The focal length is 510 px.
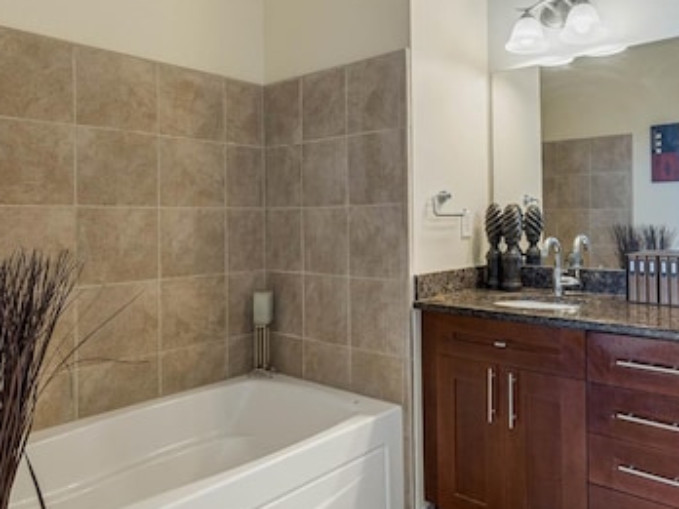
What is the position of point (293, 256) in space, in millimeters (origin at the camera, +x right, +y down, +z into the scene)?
(-198, 1, 2635)

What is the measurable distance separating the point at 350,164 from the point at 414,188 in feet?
1.16

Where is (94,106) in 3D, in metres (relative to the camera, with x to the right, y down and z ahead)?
(-0.95, -0.61, 2.27)

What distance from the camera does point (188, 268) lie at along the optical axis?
2555 mm

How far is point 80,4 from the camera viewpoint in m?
2.23

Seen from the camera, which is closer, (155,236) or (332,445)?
(332,445)

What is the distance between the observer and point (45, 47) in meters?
2.14

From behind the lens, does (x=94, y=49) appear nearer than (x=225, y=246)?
Yes

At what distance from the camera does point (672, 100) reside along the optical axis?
6.04 feet

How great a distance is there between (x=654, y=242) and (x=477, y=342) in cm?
86

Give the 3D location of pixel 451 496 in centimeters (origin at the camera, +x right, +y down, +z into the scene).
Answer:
(46, 95, 207)

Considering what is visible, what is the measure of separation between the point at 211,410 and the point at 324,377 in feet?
1.69

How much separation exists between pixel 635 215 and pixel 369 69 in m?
1.30

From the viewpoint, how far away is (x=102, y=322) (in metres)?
2.34

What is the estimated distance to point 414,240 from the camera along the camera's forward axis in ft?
6.93

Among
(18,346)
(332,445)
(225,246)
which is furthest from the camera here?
(225,246)

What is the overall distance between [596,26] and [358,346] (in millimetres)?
1771

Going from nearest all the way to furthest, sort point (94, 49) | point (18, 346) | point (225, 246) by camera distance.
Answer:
point (18, 346) < point (94, 49) < point (225, 246)

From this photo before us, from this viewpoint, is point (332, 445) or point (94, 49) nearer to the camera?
point (332, 445)

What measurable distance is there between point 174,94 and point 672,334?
7.34 ft

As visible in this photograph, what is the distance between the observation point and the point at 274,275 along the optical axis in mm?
2761

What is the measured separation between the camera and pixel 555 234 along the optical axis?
2.26 m

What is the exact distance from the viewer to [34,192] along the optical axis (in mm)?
2157
